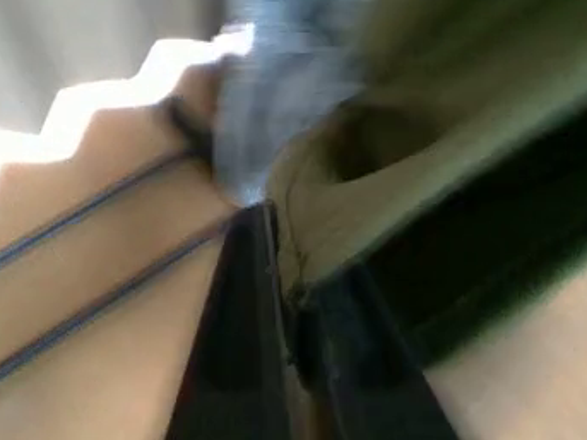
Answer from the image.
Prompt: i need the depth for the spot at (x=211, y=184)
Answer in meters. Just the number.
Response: 0.896

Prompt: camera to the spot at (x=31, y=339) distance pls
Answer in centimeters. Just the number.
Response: 75.0

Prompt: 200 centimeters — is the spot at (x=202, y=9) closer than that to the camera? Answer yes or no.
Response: Yes.

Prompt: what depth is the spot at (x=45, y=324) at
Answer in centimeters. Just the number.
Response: 76.2

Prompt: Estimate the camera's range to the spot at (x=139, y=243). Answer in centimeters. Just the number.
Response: 83.1

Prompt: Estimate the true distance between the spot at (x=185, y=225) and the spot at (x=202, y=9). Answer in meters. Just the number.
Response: 0.386

